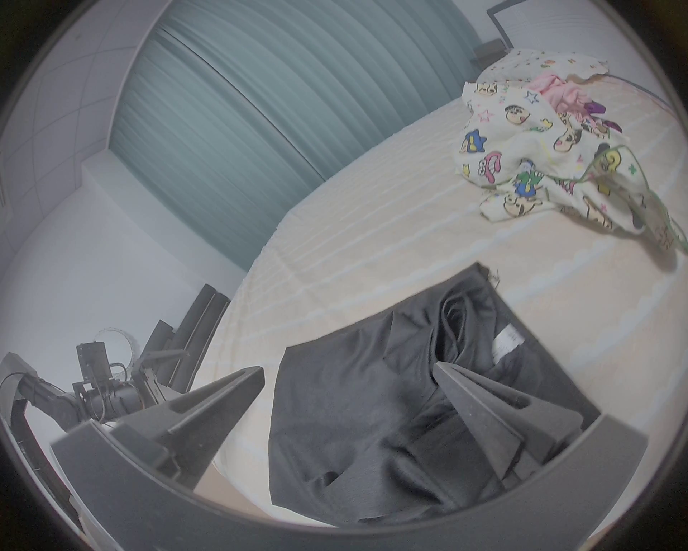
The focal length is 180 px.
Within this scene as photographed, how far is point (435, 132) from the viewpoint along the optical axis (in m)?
0.521

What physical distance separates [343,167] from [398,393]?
5.196ft

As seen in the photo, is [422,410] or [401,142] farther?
[401,142]

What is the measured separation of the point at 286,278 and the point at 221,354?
33.2 centimetres

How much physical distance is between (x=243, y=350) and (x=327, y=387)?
1.102 feet

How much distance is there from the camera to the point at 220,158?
1320 mm

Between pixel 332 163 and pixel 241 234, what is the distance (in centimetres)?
129.1

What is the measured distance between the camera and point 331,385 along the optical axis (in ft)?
0.599

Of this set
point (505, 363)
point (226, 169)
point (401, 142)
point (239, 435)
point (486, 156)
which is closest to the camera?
point (505, 363)

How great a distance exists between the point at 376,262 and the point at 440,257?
4.11 inches

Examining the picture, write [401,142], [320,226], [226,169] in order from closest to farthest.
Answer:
[320,226] < [401,142] < [226,169]

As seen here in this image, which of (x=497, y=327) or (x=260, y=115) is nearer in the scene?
(x=497, y=327)

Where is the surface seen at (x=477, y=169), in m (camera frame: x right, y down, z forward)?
(0.201, -0.159, 0.218)

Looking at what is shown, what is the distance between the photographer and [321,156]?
1.329 metres

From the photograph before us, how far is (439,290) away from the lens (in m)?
0.176

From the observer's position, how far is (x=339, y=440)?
0.136 m

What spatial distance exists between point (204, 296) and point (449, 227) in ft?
7.824

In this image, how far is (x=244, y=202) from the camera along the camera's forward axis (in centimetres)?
165.4

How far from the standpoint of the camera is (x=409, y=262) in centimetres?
25.0

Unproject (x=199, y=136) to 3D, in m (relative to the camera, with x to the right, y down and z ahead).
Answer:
(-1.285, -1.245, 1.141)

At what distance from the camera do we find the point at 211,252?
79.72 inches

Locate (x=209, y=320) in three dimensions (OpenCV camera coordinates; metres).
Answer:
(-1.513, 0.496, 1.782)
